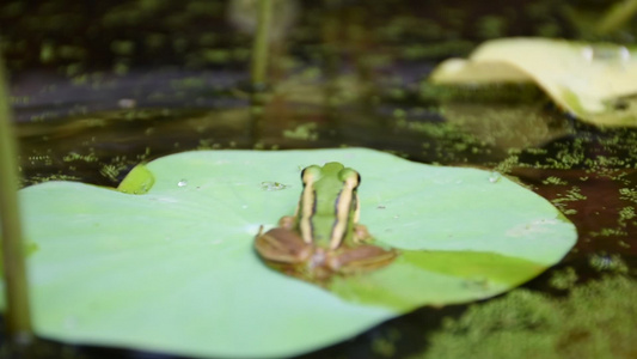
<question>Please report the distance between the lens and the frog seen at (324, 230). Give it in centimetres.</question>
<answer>About 34 cm.</answer>
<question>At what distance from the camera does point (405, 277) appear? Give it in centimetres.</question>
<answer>About 33 cm.</answer>
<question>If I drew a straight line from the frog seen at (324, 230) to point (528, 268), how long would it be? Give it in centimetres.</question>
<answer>About 6 cm.</answer>
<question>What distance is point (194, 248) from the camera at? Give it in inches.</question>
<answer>About 14 in.</answer>
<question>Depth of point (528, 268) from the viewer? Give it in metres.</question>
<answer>About 0.34 m.</answer>
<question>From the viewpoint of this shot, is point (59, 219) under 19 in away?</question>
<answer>Yes.</answer>
